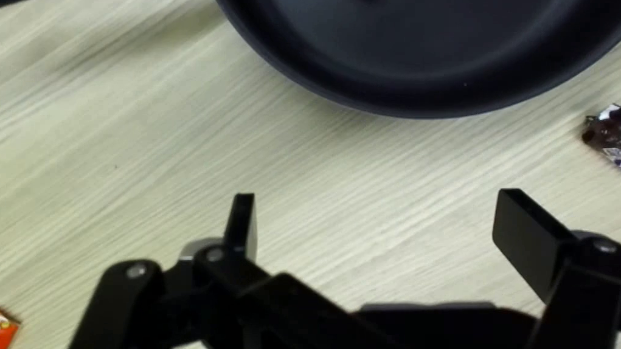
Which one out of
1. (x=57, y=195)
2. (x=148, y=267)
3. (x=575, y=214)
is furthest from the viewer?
(x=57, y=195)

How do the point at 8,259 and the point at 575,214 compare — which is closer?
the point at 575,214

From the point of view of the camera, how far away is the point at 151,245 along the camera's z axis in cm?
33.3

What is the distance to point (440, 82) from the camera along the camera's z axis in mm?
305

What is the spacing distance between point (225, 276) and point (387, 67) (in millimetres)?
237

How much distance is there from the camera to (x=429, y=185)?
0.316 metres

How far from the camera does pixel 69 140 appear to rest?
0.328m

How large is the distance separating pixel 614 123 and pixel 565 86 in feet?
0.129

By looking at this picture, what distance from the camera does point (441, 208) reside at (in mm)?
317

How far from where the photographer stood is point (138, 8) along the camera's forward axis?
0.314m

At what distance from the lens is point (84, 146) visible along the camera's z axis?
32.7cm

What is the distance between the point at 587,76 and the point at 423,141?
0.377ft

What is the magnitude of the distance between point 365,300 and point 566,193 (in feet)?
0.514

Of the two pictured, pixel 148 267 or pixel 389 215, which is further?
pixel 389 215

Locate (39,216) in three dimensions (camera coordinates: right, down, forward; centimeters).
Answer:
(-20.9, 3.2, 33.5)

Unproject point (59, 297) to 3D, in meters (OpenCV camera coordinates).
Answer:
(-0.196, 0.096, 0.342)

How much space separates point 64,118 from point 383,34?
0.243 meters

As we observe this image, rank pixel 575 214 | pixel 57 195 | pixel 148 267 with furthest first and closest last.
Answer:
pixel 57 195, pixel 575 214, pixel 148 267

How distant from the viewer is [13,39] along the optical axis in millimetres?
322

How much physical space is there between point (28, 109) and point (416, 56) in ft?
0.948

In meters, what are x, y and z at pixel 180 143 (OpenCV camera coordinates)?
(-0.096, -0.023, 0.323)

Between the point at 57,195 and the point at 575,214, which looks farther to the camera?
the point at 57,195

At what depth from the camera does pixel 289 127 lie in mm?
317
